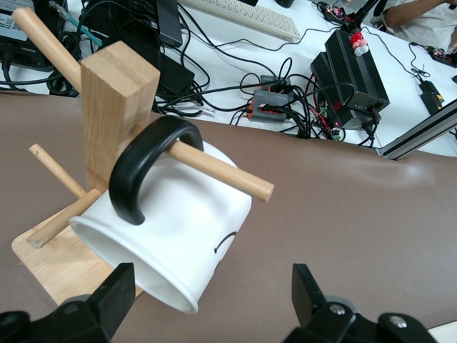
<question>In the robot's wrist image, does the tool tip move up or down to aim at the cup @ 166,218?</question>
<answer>In the gripper's camera frame, the direction toward the cup @ 166,218 is up.</answer>
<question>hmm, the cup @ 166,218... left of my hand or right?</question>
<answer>In this image, the cup @ 166,218 sits on the gripper's left.</answer>
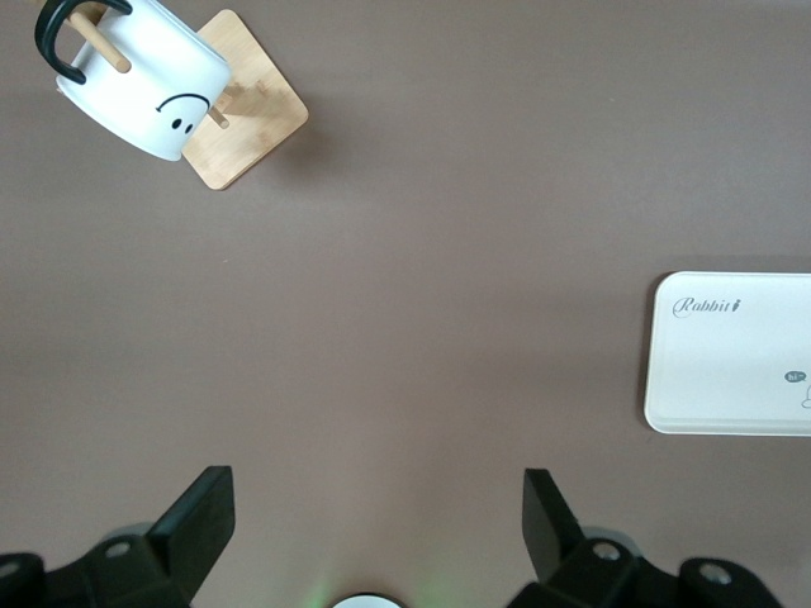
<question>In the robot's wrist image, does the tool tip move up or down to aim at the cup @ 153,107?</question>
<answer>In the gripper's camera frame, the direction toward the cup @ 153,107 is up.</answer>
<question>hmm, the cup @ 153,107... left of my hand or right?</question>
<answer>In this image, the cup @ 153,107 sits on the gripper's left.</answer>
